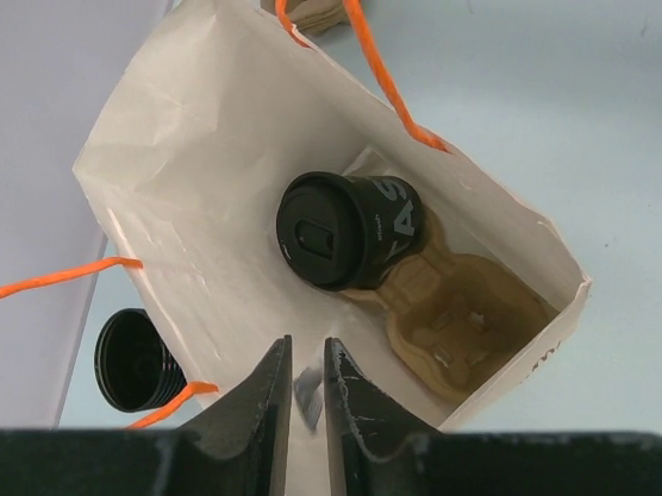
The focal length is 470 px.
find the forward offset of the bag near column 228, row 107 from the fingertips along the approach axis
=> Still 17.0 centimeters.
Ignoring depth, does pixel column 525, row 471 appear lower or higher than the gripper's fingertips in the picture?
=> Pixel column 525, row 471 is lower in the picture.
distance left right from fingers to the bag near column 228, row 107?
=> 4.6 centimeters to the left or so.
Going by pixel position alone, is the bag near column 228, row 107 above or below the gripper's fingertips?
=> In the photo, the bag near column 228, row 107 is above the gripper's fingertips.
